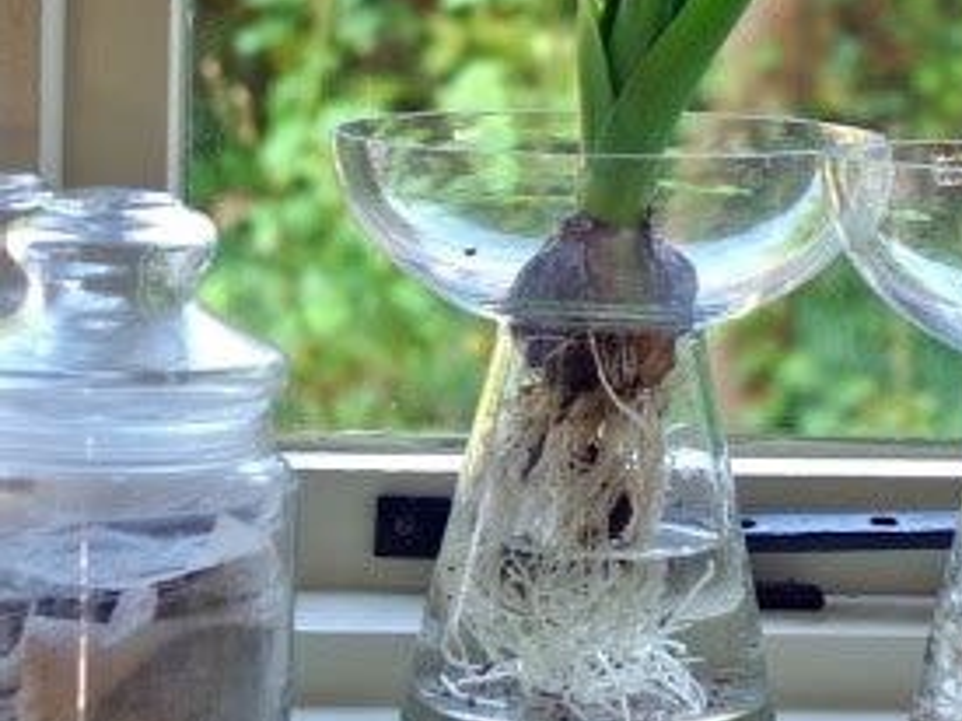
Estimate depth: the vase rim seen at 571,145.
1.21 metres
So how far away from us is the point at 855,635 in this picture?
1.22 metres
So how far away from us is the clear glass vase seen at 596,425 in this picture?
1.12 metres
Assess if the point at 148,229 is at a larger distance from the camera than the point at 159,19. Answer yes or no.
no
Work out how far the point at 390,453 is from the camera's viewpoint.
1.29 metres
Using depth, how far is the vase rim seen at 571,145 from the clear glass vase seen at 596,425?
0.10 metres
